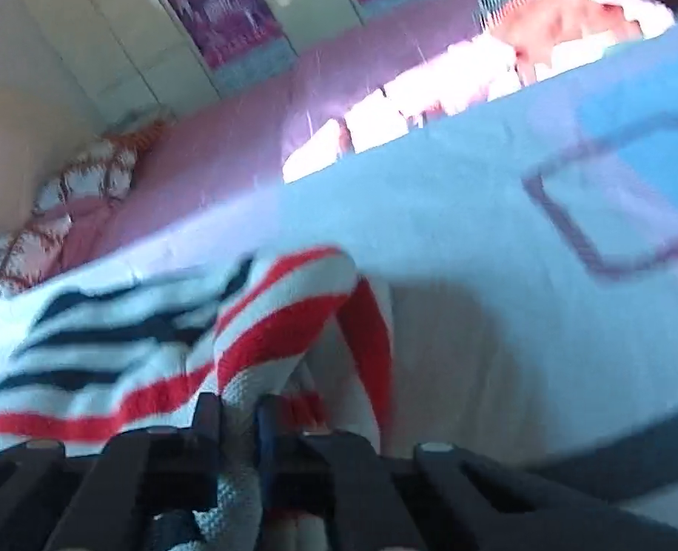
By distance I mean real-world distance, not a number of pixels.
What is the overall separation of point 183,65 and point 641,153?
8.184 ft

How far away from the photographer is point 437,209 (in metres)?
0.308

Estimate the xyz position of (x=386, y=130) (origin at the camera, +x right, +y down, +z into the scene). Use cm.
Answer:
(9.4, -27.3, 102.5)

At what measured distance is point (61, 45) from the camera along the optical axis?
89.05 inches

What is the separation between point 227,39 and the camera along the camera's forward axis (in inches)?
92.61

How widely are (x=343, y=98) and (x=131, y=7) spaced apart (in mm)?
1584

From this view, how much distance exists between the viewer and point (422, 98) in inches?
41.19

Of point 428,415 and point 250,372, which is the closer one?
point 250,372

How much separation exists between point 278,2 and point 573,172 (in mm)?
2336

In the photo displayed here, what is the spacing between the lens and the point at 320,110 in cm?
124.9

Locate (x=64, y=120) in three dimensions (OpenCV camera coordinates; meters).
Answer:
(-1.171, -0.685, 2.108)

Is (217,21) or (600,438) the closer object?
(600,438)

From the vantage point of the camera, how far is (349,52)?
1573 mm

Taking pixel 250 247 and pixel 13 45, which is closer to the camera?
pixel 250 247

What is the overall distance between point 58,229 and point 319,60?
3.164ft

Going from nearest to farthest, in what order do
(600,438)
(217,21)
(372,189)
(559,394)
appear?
(600,438) → (559,394) → (372,189) → (217,21)

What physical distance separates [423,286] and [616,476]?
136 millimetres

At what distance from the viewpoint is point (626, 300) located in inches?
7.98

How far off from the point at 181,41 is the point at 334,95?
140.1 centimetres

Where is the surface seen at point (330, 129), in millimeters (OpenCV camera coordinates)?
(-13, -304, 1127)

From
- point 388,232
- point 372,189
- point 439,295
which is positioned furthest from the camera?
point 372,189

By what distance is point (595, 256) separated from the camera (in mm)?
228

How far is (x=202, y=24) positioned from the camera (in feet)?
7.528
